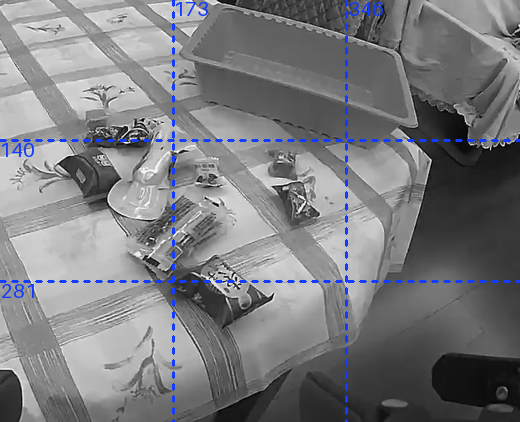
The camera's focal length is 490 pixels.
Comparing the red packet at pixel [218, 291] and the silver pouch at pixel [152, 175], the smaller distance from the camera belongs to the red packet.
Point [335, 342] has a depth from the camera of 411mm.
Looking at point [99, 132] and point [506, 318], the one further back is point [506, 318].
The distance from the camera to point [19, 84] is 533mm.
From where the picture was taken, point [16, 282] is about 332mm away.
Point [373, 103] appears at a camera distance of 664mm.
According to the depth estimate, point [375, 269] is 464mm from the camera.
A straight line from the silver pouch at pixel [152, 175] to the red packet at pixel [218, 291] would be 140mm long.
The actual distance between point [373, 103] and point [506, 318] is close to 1243mm.
